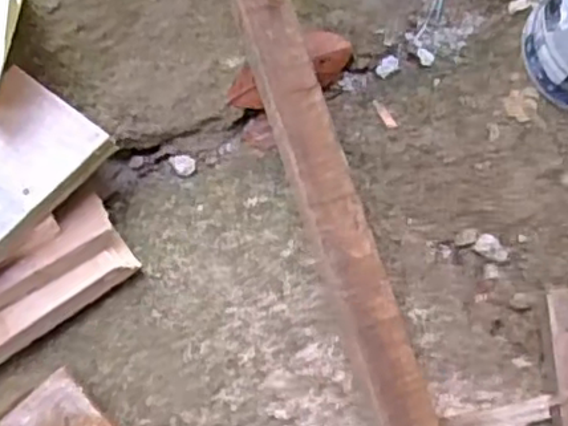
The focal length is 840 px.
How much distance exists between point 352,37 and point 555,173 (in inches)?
7.32

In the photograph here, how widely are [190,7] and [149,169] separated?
134mm

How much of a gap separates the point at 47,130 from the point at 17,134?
23 mm

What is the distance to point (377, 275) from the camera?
570 mm

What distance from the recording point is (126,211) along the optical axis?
64.4cm

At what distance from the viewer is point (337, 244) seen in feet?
1.883

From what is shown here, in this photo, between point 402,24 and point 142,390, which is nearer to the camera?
point 142,390

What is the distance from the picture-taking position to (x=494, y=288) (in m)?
0.636

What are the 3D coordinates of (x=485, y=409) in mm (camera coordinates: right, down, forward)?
(143, 140, 611)

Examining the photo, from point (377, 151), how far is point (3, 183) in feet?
0.910

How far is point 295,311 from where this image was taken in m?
0.619

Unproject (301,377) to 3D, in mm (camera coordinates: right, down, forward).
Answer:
(13, 119, 611)

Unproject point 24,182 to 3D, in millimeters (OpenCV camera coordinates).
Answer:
(-183, -21, 581)

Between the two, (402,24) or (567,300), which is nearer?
(567,300)

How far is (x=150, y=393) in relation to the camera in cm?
60.4

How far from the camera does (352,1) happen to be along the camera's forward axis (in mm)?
671

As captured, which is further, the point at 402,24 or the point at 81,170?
the point at 402,24

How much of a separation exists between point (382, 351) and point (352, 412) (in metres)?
0.077

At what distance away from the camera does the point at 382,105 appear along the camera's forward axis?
2.143 feet

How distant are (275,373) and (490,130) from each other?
0.248 meters

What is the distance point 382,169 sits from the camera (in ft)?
2.109
